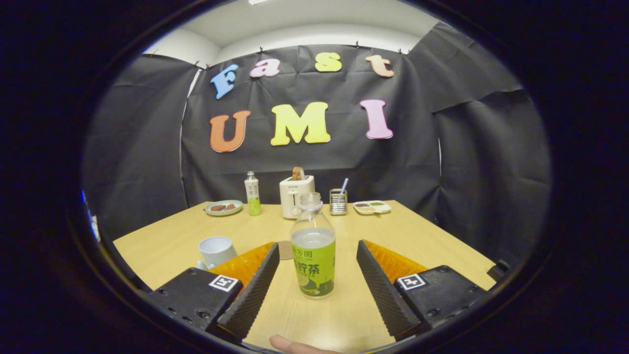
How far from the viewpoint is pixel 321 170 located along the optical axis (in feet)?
2.813

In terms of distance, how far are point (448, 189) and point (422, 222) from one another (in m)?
0.510

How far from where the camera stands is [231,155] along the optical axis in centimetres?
87.3

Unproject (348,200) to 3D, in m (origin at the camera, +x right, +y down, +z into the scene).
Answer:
(0.165, 0.131, 0.866)

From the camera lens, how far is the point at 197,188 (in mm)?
887

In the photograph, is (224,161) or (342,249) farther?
(224,161)

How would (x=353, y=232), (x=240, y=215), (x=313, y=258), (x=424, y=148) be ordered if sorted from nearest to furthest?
(x=313, y=258) < (x=353, y=232) < (x=240, y=215) < (x=424, y=148)

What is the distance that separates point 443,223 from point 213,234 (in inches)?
47.39

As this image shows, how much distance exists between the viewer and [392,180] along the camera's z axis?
0.840 m

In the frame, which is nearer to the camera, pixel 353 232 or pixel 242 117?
pixel 353 232

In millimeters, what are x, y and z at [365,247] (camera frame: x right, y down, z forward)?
(42, 70, 128)

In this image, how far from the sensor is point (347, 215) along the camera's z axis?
0.640 metres

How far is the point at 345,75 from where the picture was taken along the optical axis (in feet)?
2.705

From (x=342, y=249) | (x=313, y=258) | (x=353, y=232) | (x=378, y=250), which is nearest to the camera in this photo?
(x=378, y=250)

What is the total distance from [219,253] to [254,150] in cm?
77.0

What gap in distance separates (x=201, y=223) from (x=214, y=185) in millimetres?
484

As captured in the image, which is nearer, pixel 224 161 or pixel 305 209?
pixel 305 209

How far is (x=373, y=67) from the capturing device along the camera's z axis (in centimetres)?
78.8

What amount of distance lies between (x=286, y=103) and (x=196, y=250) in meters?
0.958

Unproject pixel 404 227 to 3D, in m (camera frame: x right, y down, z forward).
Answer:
(0.281, 0.178, 0.448)

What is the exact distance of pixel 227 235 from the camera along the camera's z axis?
41.9 cm

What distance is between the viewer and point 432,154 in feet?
2.553

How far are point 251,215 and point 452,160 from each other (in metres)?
1.133
